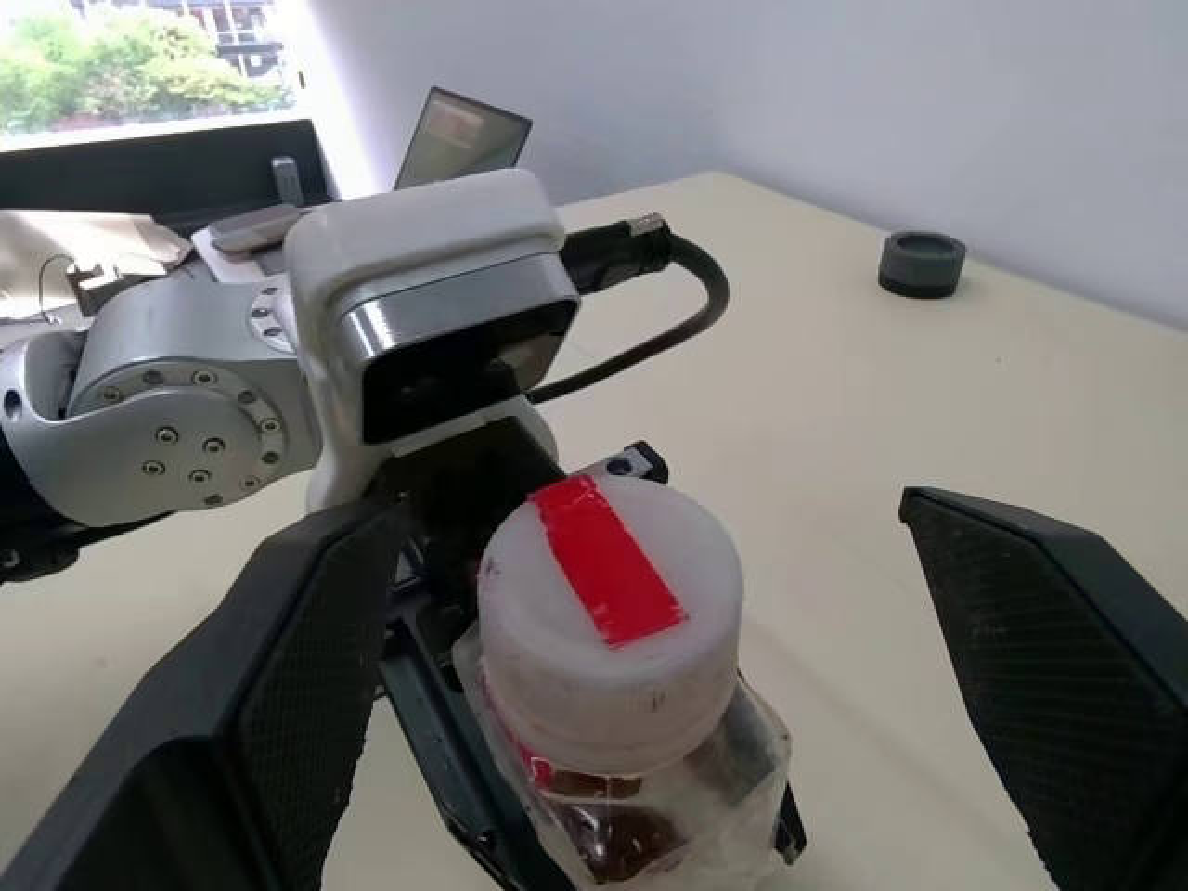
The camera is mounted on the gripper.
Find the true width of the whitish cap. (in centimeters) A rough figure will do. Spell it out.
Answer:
Four centimetres.
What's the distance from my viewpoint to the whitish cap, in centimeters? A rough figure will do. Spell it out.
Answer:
Eleven centimetres.
